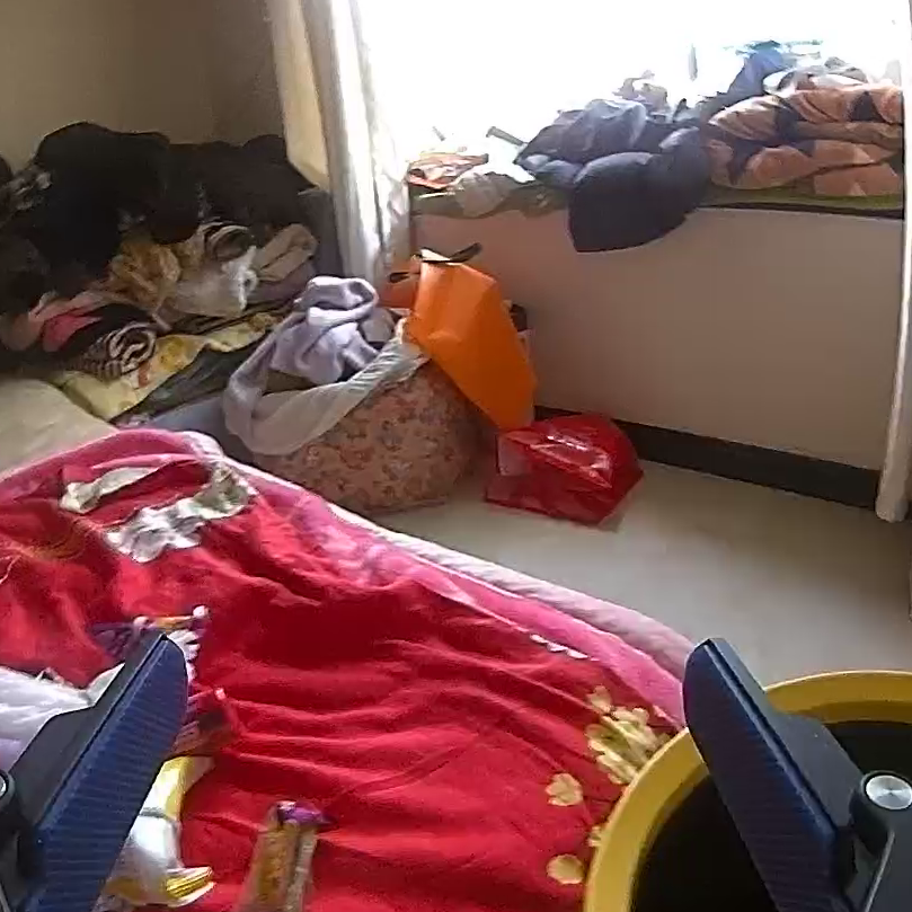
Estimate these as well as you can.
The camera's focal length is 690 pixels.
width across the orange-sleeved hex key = No orange-sleeved hex key visible
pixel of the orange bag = (476, 344)
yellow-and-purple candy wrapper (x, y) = (284, 874)
